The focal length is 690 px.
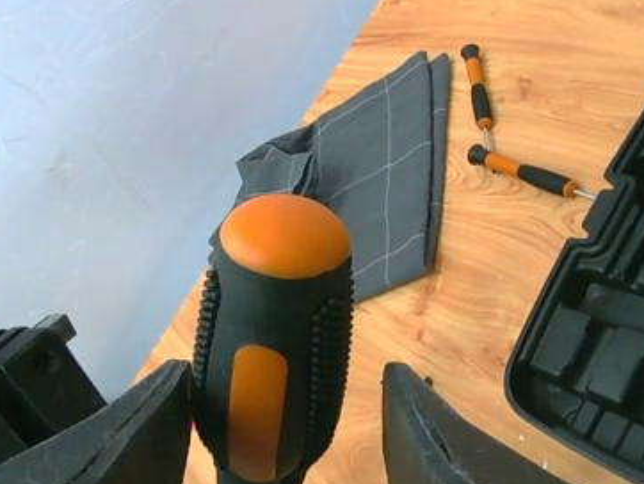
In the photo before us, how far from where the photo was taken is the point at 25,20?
672mm

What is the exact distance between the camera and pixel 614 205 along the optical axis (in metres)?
0.388

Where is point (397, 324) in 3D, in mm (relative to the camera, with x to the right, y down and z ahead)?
(56, 62, 512)

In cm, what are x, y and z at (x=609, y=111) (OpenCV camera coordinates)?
(19.4, -8.8, 47.5)

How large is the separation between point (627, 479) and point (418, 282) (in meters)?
0.234

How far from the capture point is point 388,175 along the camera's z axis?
0.596 meters

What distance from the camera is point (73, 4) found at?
68.9 cm

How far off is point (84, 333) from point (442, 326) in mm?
461

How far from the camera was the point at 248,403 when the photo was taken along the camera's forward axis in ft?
0.417

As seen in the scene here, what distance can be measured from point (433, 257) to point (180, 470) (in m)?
0.398

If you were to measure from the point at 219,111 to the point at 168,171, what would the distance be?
0.090m

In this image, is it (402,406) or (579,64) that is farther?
(579,64)

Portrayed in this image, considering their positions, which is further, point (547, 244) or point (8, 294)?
point (8, 294)

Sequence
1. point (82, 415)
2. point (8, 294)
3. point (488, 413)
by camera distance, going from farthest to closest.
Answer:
point (8, 294) > point (488, 413) > point (82, 415)

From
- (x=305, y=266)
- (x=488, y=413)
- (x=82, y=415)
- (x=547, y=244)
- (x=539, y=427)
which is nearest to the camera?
(x=305, y=266)

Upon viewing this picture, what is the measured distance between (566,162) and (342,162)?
0.234 meters

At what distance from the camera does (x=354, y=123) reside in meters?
0.673

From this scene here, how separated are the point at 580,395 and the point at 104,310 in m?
0.566

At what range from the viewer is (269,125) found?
0.823 meters

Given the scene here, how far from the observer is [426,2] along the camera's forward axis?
71.8cm

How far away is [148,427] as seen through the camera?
10.8cm

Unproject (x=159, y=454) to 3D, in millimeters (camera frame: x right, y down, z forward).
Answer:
(-28, 36, 115)
